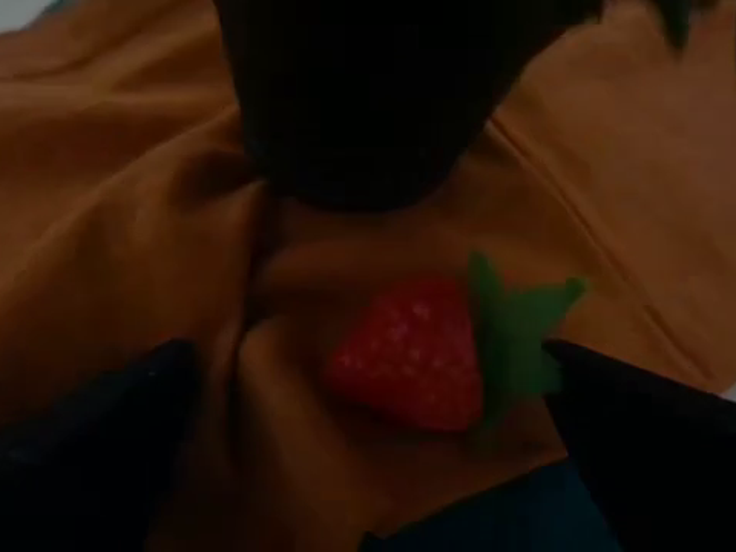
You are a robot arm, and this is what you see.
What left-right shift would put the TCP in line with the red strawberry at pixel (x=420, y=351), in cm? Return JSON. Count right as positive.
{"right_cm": 0.9}
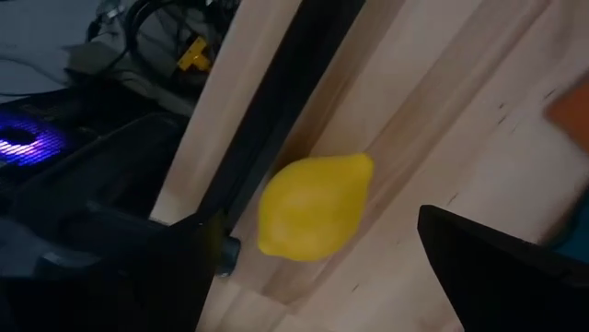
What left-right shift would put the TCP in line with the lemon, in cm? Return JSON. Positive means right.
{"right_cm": -0.4}
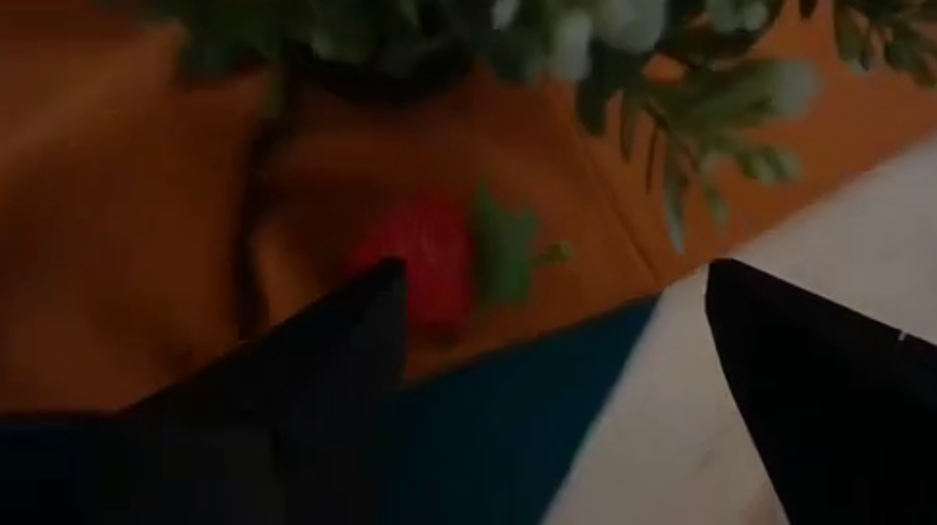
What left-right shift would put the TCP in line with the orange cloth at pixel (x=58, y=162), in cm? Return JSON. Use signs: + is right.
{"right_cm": -10.1}
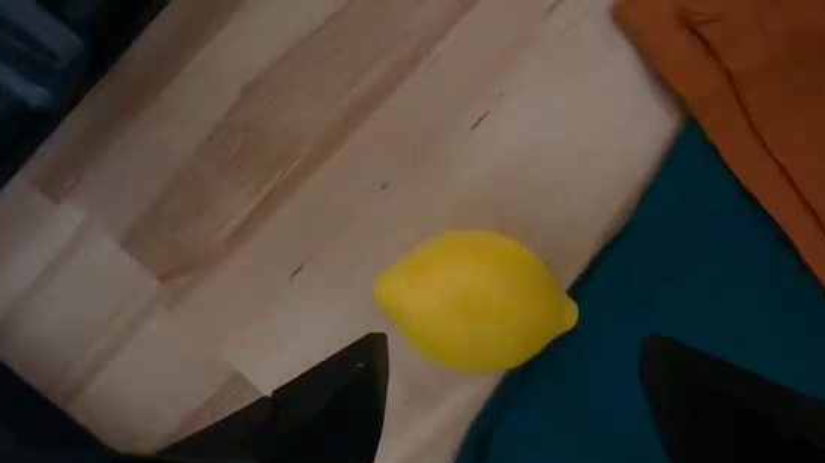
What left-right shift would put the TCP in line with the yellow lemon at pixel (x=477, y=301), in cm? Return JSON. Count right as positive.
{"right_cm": -0.9}
